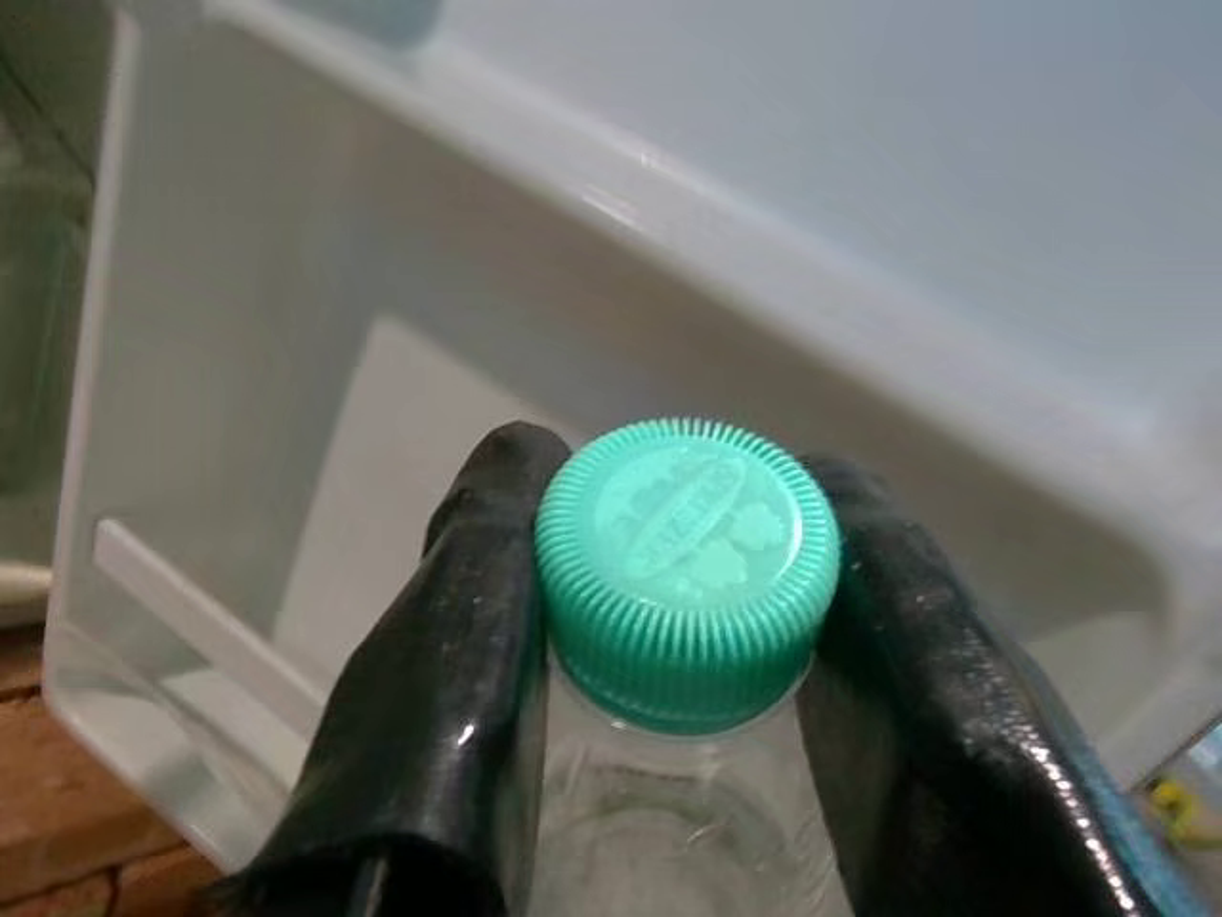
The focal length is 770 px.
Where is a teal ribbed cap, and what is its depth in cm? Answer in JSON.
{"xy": [688, 564], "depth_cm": 7.2}
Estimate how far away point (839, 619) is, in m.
0.073
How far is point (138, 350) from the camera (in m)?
0.297
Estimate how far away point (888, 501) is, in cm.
8.0
